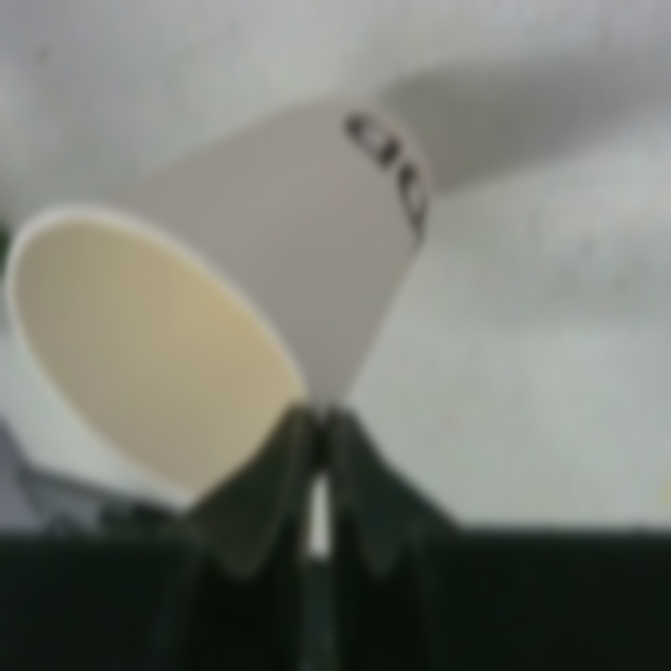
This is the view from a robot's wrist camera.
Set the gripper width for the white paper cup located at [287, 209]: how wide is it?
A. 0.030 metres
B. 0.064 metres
B
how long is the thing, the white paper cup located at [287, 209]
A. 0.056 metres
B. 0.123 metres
B
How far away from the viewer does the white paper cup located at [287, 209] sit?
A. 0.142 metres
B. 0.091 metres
A
